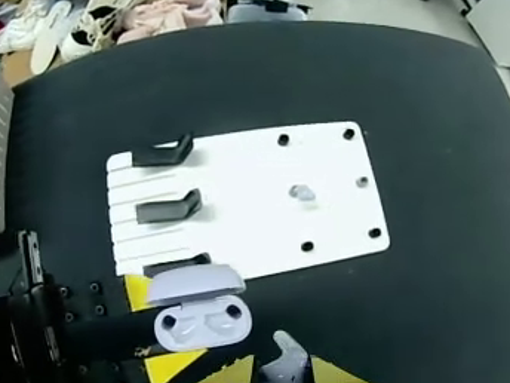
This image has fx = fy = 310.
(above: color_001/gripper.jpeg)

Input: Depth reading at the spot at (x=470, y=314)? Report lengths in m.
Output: 0.321 meters
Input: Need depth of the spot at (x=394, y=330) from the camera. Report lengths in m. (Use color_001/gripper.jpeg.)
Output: 0.308 meters
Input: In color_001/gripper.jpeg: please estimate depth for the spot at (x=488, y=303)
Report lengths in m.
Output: 0.327 meters
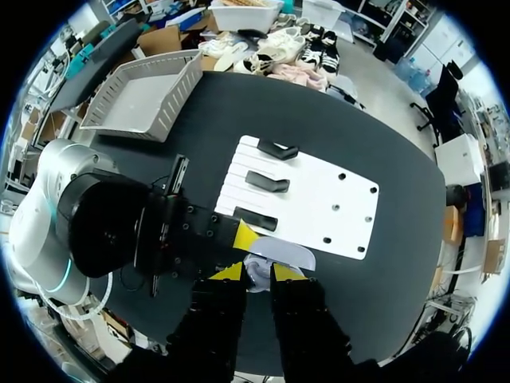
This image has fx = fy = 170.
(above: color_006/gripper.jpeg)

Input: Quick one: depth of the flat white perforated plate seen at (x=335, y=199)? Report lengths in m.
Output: 0.284 meters
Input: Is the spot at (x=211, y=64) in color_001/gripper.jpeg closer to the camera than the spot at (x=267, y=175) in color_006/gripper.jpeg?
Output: No
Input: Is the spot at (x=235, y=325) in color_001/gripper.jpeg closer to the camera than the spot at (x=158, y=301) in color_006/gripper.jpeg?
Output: Yes
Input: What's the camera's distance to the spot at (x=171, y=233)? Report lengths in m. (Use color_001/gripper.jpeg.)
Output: 0.312 meters
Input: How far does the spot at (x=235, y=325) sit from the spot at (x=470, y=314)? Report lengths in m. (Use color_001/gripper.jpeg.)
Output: 0.359 meters
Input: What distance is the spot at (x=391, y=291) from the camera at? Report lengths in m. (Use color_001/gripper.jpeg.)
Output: 0.321 meters
